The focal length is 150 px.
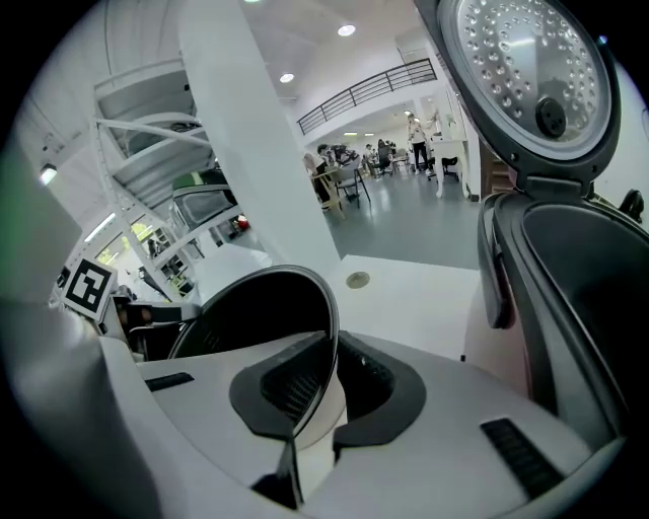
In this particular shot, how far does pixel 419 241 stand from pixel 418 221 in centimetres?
42.4

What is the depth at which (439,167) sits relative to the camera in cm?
167.3

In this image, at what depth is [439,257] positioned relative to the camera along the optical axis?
3.526ft

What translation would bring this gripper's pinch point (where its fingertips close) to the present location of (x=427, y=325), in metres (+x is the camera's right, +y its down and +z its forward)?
(0.164, 0.058, 0.108)

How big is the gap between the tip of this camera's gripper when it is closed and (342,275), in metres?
0.293

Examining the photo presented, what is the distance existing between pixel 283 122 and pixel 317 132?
6.515 m

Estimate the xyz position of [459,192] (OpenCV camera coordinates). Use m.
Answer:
(1.899, -0.983, 1.766)

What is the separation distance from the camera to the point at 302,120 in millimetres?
4981

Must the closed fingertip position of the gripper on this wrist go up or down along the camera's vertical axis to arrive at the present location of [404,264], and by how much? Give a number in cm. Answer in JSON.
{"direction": "up", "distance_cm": 3.9}

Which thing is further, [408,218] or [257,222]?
[408,218]

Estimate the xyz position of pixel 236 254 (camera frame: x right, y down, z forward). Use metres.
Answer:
(-0.991, -0.034, 1.444)

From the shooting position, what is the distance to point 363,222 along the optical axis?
6.748 feet

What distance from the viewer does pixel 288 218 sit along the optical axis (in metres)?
0.559

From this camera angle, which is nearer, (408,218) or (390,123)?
(408,218)

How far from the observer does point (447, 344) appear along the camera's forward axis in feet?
0.582

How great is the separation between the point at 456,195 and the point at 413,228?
109.4 cm

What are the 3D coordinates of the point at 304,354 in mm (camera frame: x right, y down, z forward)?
(-15, 55, 78)

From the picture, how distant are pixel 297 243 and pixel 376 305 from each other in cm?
41.9

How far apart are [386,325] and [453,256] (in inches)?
46.18

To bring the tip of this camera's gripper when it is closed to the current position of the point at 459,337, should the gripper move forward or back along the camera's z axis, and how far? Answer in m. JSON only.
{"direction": "forward", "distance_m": 0.070}

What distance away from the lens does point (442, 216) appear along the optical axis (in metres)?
1.492

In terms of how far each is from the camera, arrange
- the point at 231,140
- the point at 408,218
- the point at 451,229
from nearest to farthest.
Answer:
the point at 231,140, the point at 451,229, the point at 408,218

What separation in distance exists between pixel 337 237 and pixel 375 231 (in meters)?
0.492

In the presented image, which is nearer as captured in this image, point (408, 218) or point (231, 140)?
point (231, 140)

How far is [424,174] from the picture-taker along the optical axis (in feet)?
10.038

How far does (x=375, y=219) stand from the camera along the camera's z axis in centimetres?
201.7

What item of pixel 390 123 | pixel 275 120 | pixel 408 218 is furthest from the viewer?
pixel 390 123
